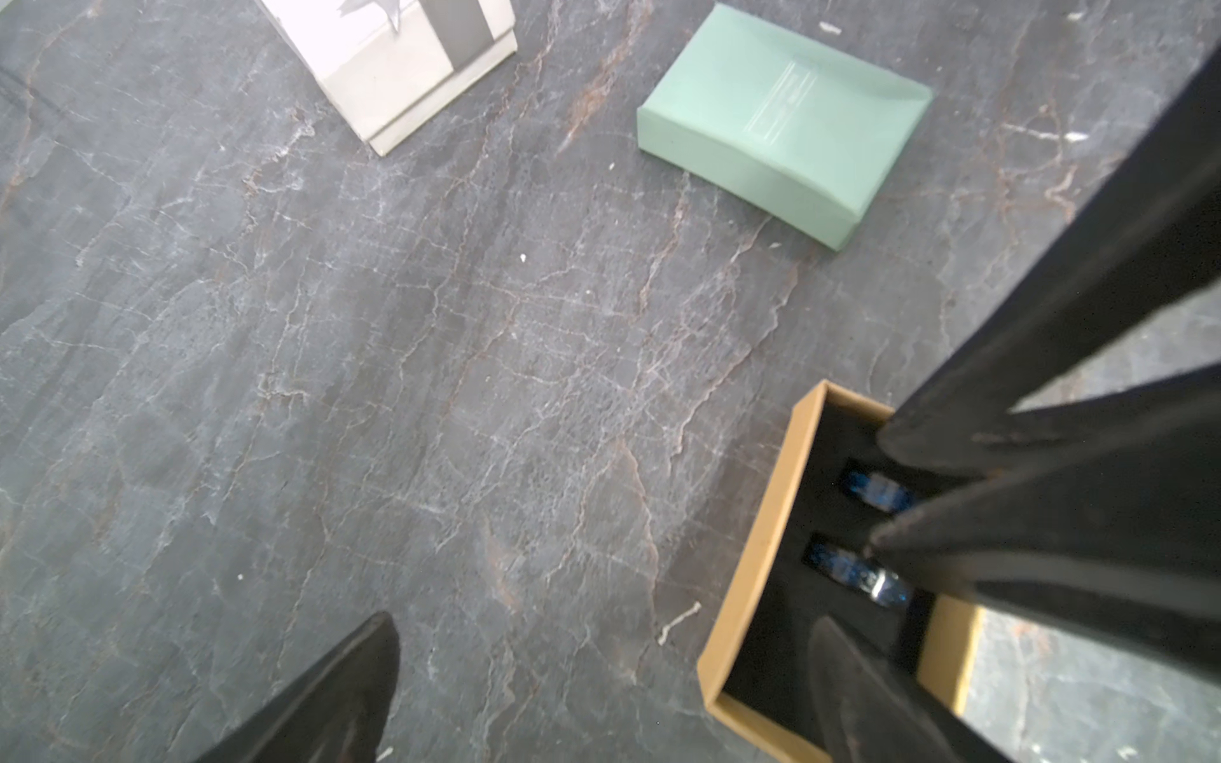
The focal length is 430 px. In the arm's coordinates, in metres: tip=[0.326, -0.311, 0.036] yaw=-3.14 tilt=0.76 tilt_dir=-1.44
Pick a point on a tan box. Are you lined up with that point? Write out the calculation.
Tan box: pixel (943, 666)
Where the gripper would land, going straight down: (620, 600)
Offset right in the picture: about 0.073 m
Offset up in the picture: about -0.008 m
Picture right, in the arm's axes = (cos(yaw), sin(yaw)) = (cos(-3.14), sin(-3.14)) = (-1.000, -0.002)
Picture up, in the arm's axes = (-sin(yaw), cos(yaw)) = (0.002, -1.000)
Move = offset right * picture right + offset up * picture up = 0.073 * (-1.000, -0.002) + (-0.008) * (0.002, -1.000) = (-0.073, 0.008) m
Target = tip + move = (0.326, -0.311) + (-0.073, 0.008) = (0.253, -0.303) m
Distance to move = sqrt((-0.073)^2 + 0.008^2) = 0.073 m
Lined up (within 0.02 m)? 0.073 >= 0.02, so no
